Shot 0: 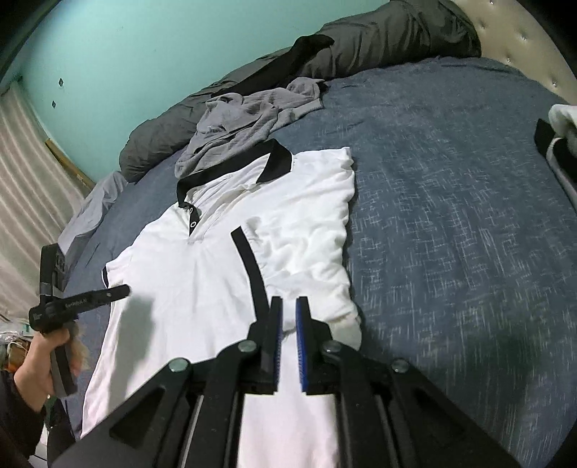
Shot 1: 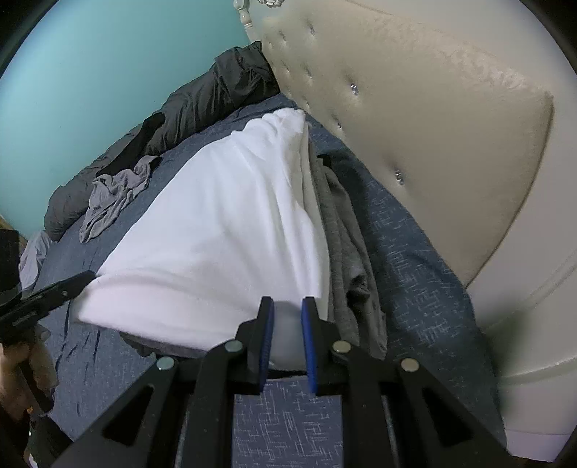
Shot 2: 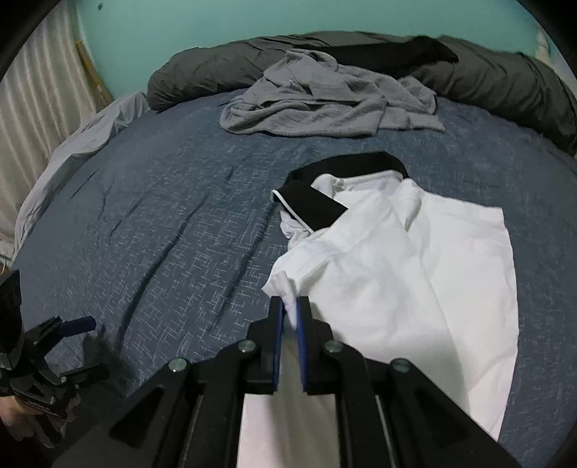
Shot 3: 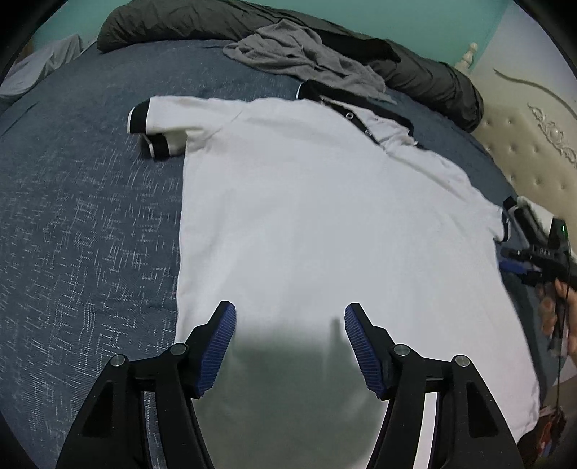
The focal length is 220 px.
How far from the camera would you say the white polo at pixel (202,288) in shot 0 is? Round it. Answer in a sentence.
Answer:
From the lens, the white polo at pixel (202,288) in shot 0 is about 25 cm away.
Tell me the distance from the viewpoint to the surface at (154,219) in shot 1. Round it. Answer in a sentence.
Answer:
The surface at (154,219) in shot 1 appears at a camera distance of 19 cm.
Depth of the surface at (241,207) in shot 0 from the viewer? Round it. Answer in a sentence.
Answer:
Looking through the camera, the surface at (241,207) in shot 0 is about 31 cm away.
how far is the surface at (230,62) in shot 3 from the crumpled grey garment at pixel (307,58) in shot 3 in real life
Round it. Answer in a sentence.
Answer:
The actual distance between the crumpled grey garment at pixel (307,58) in shot 3 and the surface at (230,62) in shot 3 is close to 21 cm.
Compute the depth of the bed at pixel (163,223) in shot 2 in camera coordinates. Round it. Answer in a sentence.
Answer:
Measured from the camera, the bed at pixel (163,223) in shot 2 is 27 cm away.
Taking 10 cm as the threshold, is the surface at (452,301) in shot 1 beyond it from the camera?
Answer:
Yep
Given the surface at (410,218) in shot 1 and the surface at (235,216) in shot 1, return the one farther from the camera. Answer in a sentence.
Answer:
Ranking the surface at (410,218) in shot 1 and the surface at (235,216) in shot 1 by depth, the farther comes out as the surface at (410,218) in shot 1.
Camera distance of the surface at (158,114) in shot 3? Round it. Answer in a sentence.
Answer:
The distance between the lens and the surface at (158,114) in shot 3 is 16 cm.
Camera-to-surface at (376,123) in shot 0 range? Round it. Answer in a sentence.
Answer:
The surface at (376,123) in shot 0 has a depth from the camera of 31 cm.
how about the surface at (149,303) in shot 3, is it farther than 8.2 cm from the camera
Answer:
Yep
